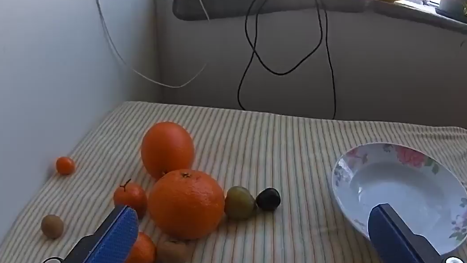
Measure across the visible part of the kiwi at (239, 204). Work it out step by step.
Actual size ~ 3.4 cm
Edges: (239, 219), (241, 186)
Size in pixels = sqrt((241 - 239)**2 + (219 - 186)**2) = 33 px
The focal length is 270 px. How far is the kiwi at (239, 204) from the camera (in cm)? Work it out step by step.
Depth = focal length * actual size / size in pixels = 270 * 3.4 / 33 = 27.8 cm
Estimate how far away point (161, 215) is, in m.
0.227
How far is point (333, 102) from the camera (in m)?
0.636
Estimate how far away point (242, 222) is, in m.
0.271
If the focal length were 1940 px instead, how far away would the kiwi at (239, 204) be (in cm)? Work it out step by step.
Depth = focal length * actual size / size in pixels = 1940 * 3.4 / 33 = 199.9 cm
